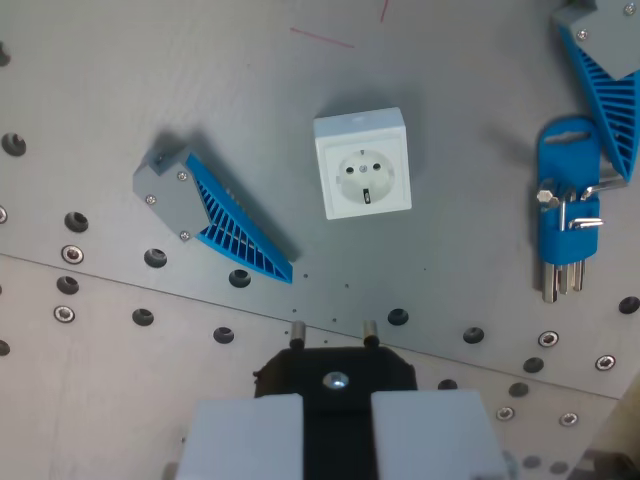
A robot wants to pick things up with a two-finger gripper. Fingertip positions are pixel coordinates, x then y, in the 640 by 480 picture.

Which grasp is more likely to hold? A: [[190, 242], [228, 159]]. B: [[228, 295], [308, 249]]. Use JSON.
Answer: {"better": "A", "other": "off_balance"}

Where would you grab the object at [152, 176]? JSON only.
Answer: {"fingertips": [[172, 237], [256, 191]]}

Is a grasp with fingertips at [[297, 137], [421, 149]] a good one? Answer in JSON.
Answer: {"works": true}

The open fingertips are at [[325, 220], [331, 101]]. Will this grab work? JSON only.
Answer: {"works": true}

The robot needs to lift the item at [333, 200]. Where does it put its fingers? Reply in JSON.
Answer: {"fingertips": [[305, 168], [418, 153]]}

